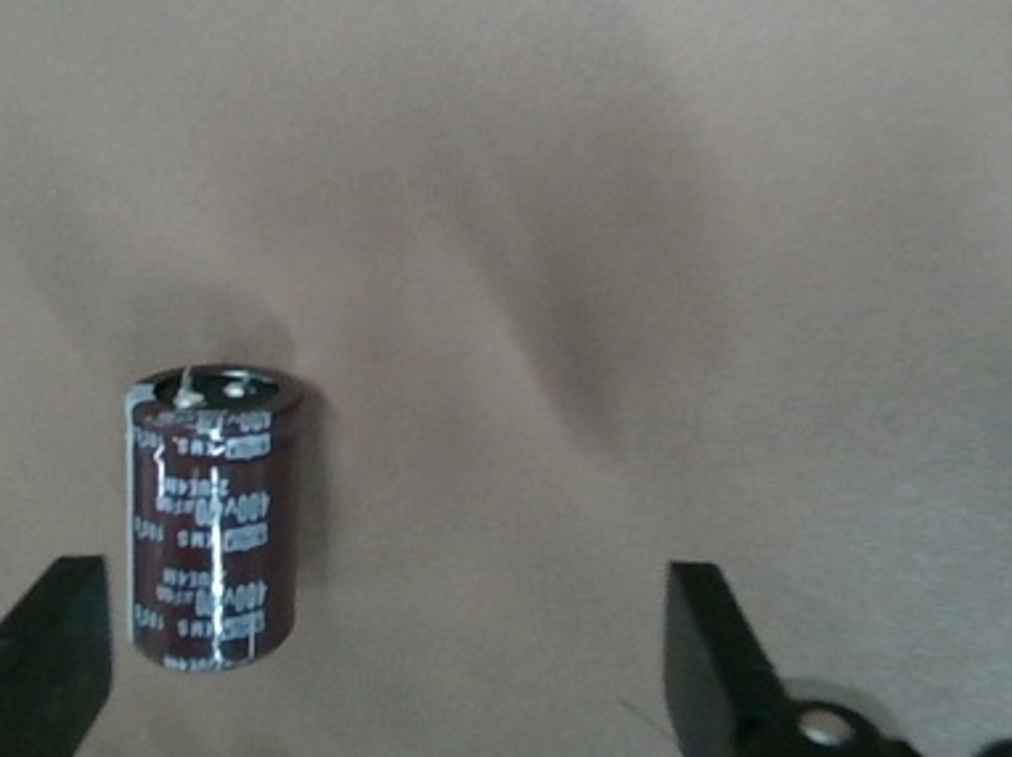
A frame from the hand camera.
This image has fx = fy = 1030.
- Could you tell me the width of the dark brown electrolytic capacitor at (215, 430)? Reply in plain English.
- Close to 2.8 cm.
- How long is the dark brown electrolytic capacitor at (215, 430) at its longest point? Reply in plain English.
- It measures roughly 5.2 cm.
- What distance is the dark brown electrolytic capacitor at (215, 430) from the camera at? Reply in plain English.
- Looks like 17.1 cm.
